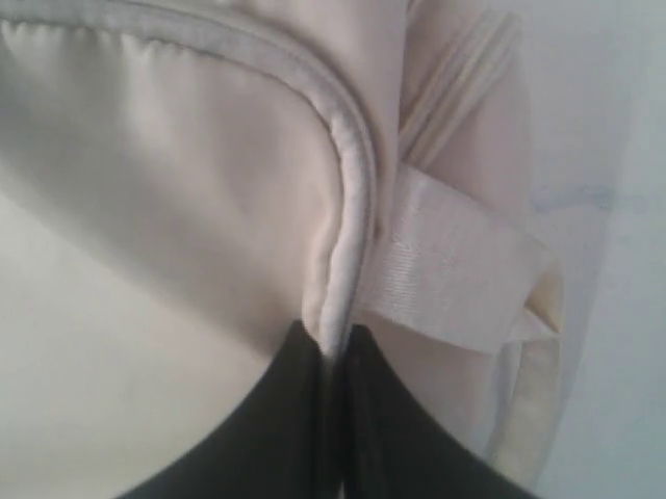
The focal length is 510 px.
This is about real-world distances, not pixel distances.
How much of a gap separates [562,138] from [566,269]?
0.189 feet

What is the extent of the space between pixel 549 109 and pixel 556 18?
41 millimetres

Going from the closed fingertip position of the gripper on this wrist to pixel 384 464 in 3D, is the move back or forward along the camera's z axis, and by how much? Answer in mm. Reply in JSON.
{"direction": "back", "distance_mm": 54}

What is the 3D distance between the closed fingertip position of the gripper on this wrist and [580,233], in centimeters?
15.4

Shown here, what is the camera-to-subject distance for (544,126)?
8.97 inches

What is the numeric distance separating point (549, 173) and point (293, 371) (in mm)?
177

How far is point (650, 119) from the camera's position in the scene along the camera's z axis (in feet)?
0.729

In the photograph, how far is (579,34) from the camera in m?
0.227

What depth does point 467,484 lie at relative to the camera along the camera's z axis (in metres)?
0.062

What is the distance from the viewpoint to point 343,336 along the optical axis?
105 millimetres

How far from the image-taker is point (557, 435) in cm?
22.5

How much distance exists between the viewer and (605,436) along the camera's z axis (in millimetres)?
222

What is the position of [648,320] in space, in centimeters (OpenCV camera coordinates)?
(13.5, 4.0, 22.1)

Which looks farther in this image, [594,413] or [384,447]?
[594,413]

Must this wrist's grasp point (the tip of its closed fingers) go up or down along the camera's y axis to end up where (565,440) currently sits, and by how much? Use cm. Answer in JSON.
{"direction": "down", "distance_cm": 6.0}

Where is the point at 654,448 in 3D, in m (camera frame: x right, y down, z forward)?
(0.137, 0.094, 0.220)

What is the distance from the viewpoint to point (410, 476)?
0.064 metres

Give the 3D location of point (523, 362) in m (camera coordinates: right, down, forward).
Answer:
(0.083, 0.059, 0.225)

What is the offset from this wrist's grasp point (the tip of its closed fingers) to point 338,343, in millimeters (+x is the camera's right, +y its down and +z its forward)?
(2, -7, -12)

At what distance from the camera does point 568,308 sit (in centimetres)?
22.5

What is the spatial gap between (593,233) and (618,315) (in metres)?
0.037

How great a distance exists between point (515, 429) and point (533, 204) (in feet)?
0.327

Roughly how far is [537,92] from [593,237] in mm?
68

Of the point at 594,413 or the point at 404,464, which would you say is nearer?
the point at 404,464
